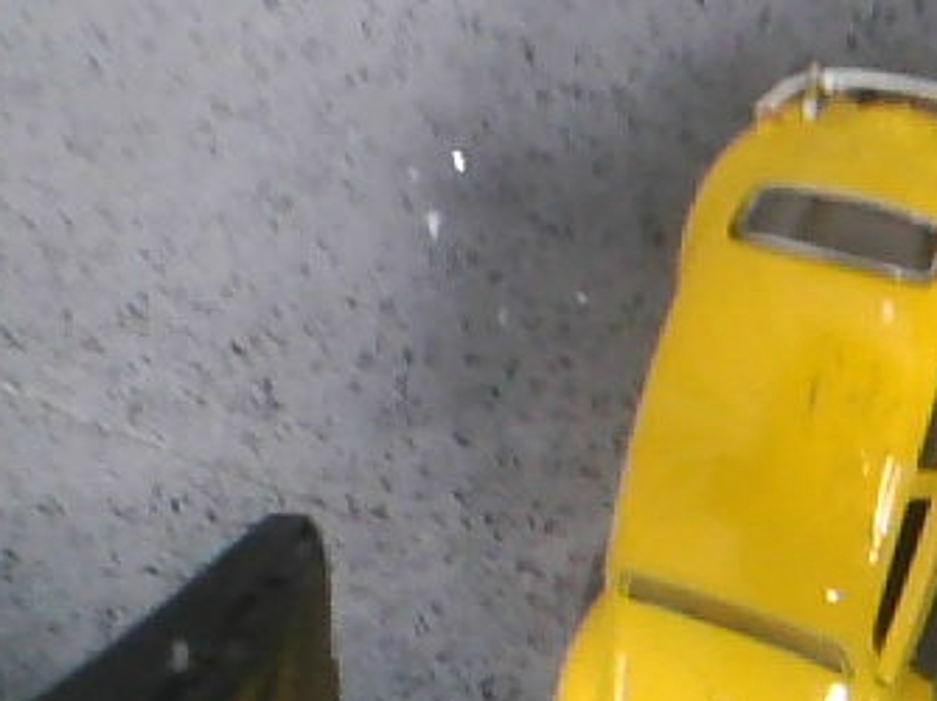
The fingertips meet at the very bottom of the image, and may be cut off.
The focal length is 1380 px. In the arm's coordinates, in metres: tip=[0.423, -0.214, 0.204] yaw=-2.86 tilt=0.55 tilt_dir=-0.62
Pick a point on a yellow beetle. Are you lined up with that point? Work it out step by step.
Yellow beetle: at (744, 693)
Where the gripper would land: (775, 592)
Gap right in the image: about -0.006 m
Gap up in the image: about -0.013 m
Image right, in the arm's axes = (cos(yaw), sin(yaw)) = (cos(-2.86), sin(-2.86)) = (-0.961, -0.278)
Image up, in the arm's axes = (-sin(yaw), cos(yaw)) = (0.278, -0.961)
Move = gap right * image right + gap up * image up = -0.006 * (-0.961, -0.278) + (-0.013) * (0.278, -0.961) = (0.002, 0.014) m
Goal = tip + move = (0.423, -0.214) + (0.002, 0.014) = (0.425, -0.200) m
Length of the move = sqrt(0.002^2 + 0.014^2) = 0.014 m
Lined up (within 0.02 m)? 0.014 < 0.02, so yes
